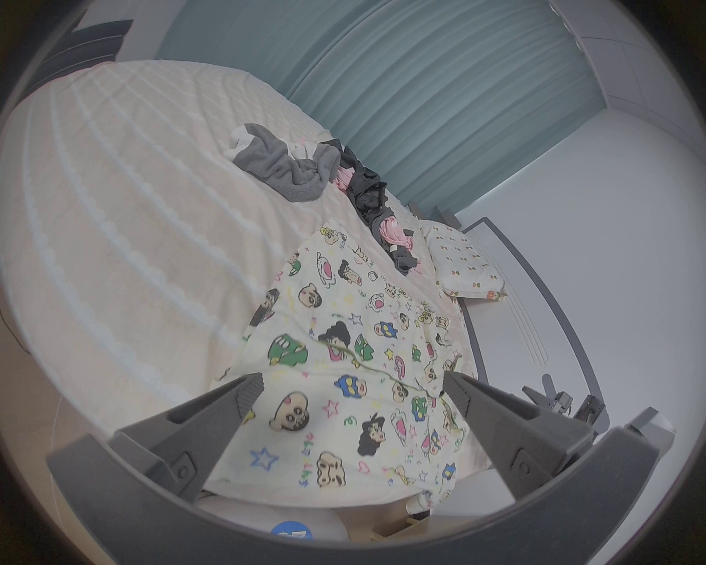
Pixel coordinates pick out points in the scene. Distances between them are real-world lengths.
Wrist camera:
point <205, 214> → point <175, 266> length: 95mm
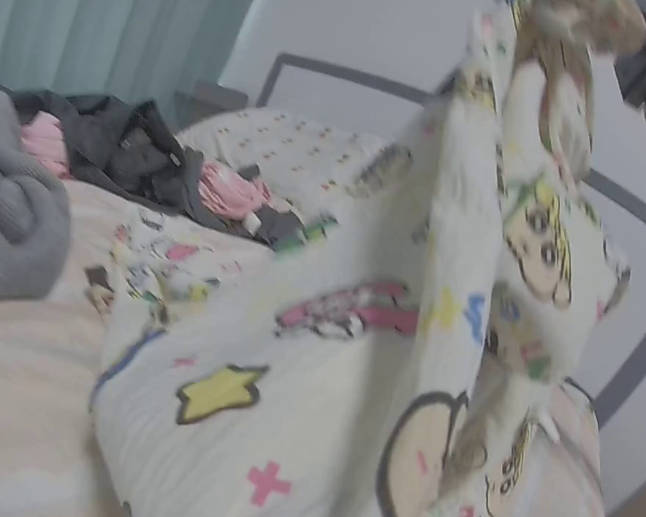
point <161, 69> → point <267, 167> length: 890mm
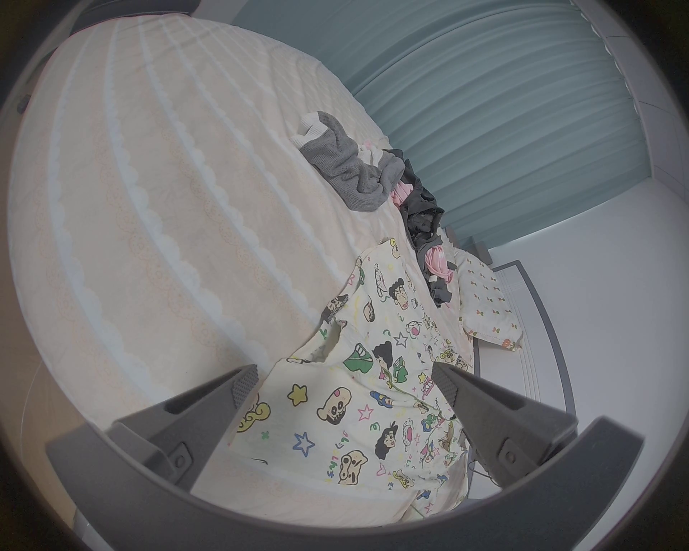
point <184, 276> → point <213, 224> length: 59mm
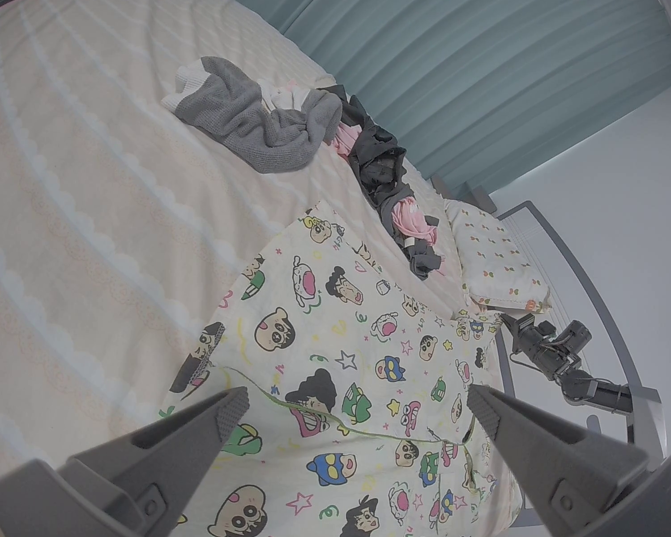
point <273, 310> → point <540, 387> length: 907mm
